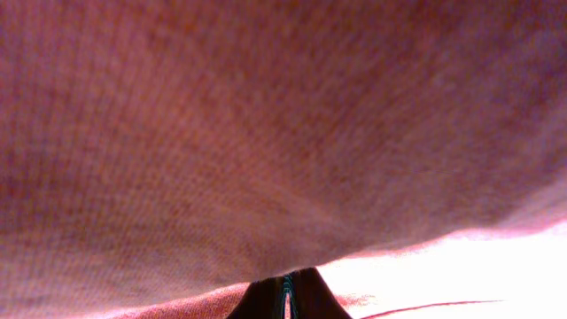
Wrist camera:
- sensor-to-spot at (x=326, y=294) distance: 6 cm
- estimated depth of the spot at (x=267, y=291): 7 cm
